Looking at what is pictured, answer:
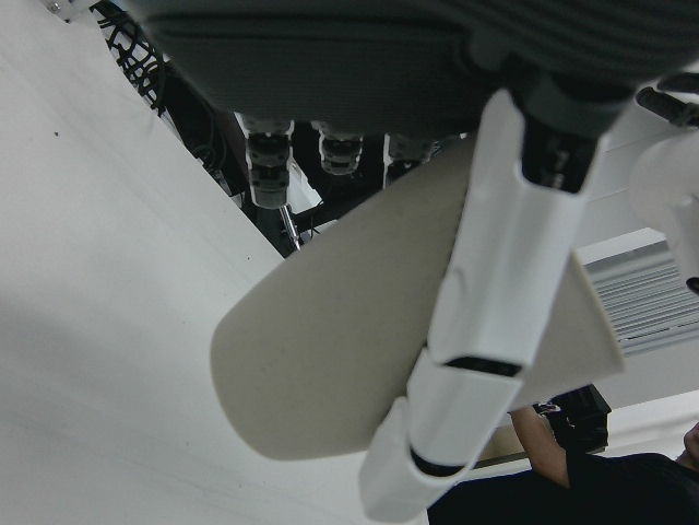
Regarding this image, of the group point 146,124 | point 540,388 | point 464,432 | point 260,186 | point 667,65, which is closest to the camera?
point 667,65

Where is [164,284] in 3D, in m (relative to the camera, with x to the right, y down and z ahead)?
(-0.180, 0.024, 0.487)

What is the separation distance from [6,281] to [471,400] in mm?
341

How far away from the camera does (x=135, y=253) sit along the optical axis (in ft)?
1.521

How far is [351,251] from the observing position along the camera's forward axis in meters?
0.111

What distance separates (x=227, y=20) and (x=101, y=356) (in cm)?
35.9

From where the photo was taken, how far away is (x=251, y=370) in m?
0.122

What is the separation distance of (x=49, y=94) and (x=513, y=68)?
0.476m

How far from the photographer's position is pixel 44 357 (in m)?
0.330

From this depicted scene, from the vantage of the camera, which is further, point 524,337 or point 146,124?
point 146,124

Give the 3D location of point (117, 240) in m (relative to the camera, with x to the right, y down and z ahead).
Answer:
(-0.207, -0.018, 0.447)

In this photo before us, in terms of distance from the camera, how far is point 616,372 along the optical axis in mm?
111

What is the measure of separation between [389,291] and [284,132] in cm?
8.7

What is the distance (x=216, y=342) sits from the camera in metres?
0.128

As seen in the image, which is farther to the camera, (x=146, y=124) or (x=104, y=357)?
(x=146, y=124)

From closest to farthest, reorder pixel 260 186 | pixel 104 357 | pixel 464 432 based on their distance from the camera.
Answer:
1. pixel 464 432
2. pixel 260 186
3. pixel 104 357

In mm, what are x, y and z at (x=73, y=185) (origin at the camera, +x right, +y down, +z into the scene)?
(-232, -63, 422)

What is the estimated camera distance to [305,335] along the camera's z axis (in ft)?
0.378

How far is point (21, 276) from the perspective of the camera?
0.337m

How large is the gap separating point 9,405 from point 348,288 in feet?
0.942

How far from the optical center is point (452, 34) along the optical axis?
75 millimetres

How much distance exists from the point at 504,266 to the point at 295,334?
55mm

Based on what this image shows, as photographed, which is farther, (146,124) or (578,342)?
(146,124)
